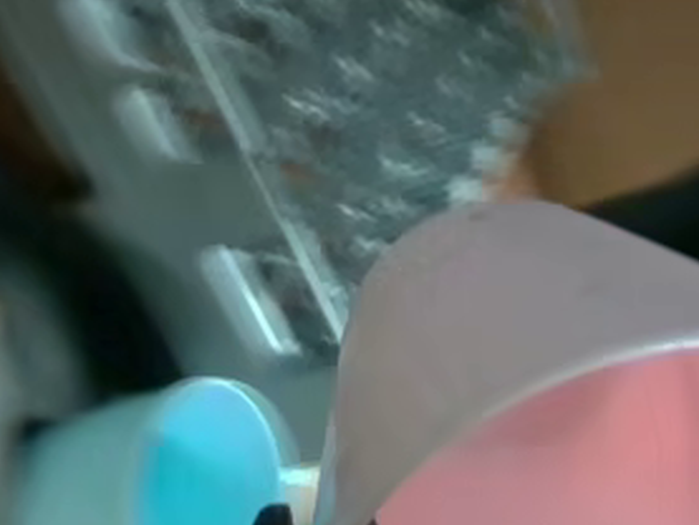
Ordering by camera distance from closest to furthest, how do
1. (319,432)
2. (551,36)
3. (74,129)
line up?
1. (74,129)
2. (319,432)
3. (551,36)

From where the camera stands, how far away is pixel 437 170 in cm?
52.6

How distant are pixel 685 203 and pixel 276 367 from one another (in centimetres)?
17.8

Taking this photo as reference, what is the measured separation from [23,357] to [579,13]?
673mm

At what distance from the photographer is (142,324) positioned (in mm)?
356

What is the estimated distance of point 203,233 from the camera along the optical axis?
1.096ft

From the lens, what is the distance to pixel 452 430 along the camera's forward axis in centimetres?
7.5

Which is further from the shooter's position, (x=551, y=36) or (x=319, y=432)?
(x=551, y=36)

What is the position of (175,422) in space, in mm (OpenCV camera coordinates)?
(-61, 56, 286)

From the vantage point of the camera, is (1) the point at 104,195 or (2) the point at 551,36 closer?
(1) the point at 104,195

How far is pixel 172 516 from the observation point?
29.0 centimetres

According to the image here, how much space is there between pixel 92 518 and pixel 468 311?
200 mm

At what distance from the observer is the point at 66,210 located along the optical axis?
335 mm

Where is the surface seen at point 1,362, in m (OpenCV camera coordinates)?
(-0.135, 0.039, 0.312)

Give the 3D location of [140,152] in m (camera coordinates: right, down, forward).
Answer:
(-0.084, -0.044, 0.325)

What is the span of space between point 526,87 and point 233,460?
47.2cm

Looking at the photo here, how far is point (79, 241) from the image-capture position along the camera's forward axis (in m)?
0.337

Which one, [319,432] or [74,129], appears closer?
[74,129]

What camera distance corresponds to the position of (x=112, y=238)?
348 millimetres

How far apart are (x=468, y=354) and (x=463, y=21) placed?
0.549 m

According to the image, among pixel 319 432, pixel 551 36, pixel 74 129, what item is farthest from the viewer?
pixel 551 36

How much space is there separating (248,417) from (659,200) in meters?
0.161

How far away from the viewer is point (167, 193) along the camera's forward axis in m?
0.330
